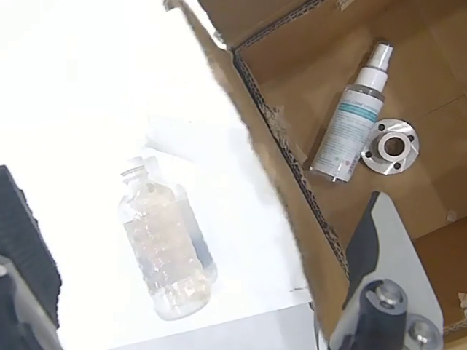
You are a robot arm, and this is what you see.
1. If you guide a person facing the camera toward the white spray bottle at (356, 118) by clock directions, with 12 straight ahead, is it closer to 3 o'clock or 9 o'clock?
9 o'clock
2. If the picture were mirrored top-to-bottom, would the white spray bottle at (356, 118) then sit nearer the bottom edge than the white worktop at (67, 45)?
No
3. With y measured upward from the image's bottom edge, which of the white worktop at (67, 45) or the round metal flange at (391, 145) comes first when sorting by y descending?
The white worktop
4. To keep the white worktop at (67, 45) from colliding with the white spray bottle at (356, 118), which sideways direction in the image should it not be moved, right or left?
Right
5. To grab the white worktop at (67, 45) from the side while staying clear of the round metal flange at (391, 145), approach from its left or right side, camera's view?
Left
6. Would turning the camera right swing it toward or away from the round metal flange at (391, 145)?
Toward
